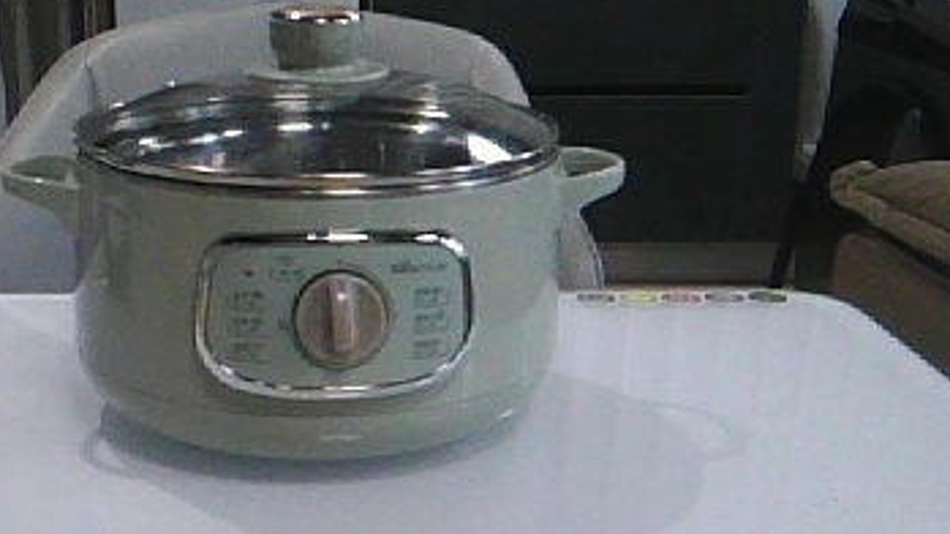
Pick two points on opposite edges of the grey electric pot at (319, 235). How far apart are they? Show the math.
Physical span ≈ 20.4 cm
Edges: (183, 440), (386, 72)
Span in pixels = √((386 - 183)² + (440 - 72)²) = 420 px
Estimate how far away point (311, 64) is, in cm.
63.6
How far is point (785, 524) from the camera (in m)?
0.584
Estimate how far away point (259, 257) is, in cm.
56.2
